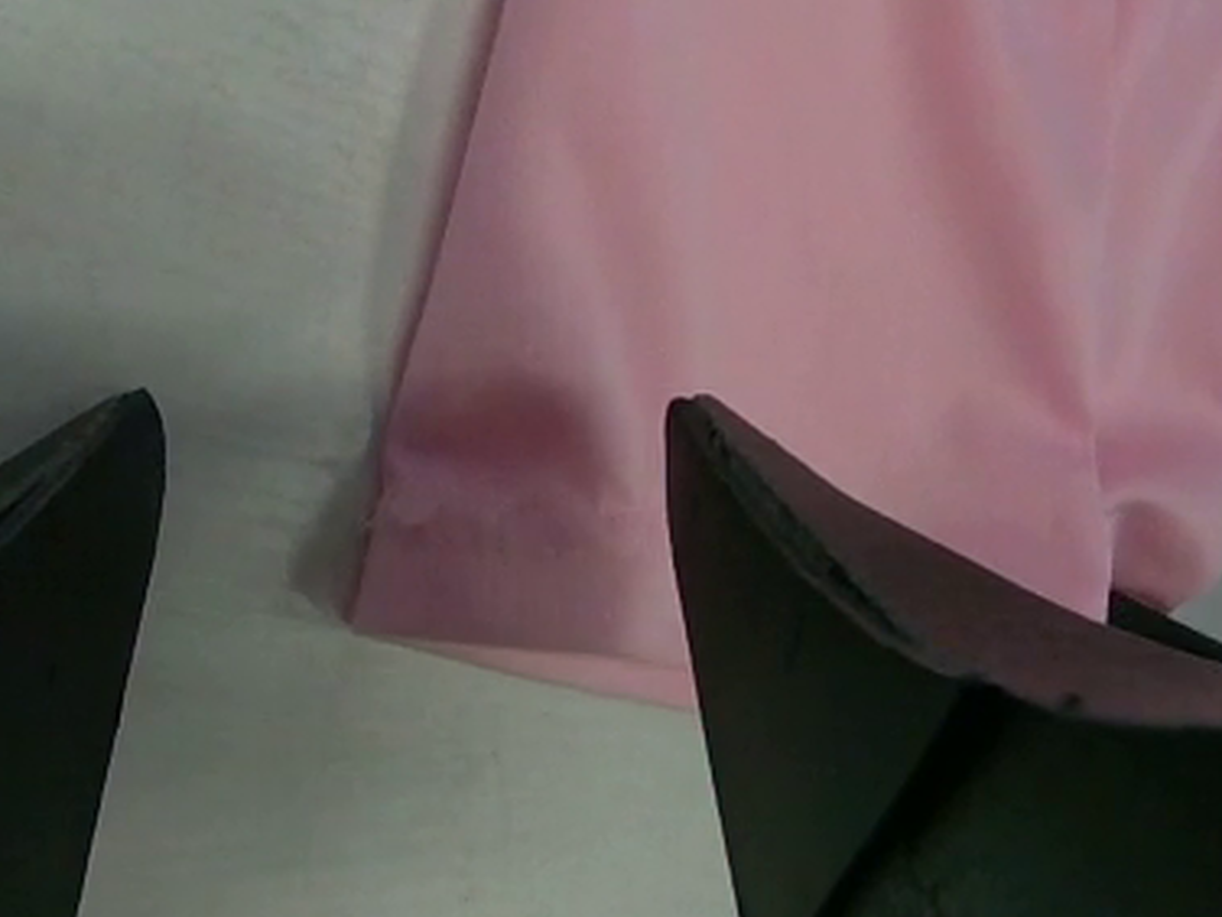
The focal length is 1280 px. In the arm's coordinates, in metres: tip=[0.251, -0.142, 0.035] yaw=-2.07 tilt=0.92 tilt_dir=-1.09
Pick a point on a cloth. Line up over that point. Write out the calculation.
Cloth: at (937, 11)
Spot straight below the gripper: (331, 383)
Gap right in the image ≈ 0.111 m
Gap up in the image ≈ 0.049 m
Image right, in the arm's axes = (cos(yaw), sin(yaw)) = (cos(-2.07), sin(-2.07)) = (-0.479, -0.878)
Image up, in the arm's axes = (-sin(yaw), cos(yaw)) = (0.878, -0.479)
Move = gap right × image right + gap up × image up = 0.111 × (-0.479, -0.878) + 0.049 × (0.878, -0.479) = (-0.010, -0.121) m
New position = tip + move = (0.251, -0.142) + (-0.010, -0.121) = (0.241, -0.263) m
Distance to move = √((-0.010)² + (-0.121)²) = 0.121 m
Already lined up (within 0.02 m)? 0.121 ≥ 0.02, so no
